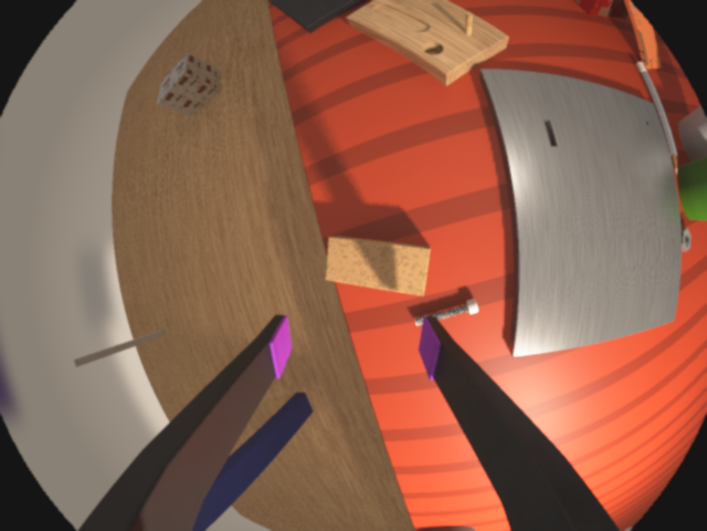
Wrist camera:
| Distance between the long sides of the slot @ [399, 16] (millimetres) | 14mm |
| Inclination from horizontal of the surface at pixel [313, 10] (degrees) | 0° |
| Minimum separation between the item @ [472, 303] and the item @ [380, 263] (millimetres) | 16mm |
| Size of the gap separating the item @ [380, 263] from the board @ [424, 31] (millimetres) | 121mm |
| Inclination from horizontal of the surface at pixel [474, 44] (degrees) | 0° |
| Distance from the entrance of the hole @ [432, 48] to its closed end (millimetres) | 13mm |
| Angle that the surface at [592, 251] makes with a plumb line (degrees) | 90° |
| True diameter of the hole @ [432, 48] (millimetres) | 16mm |
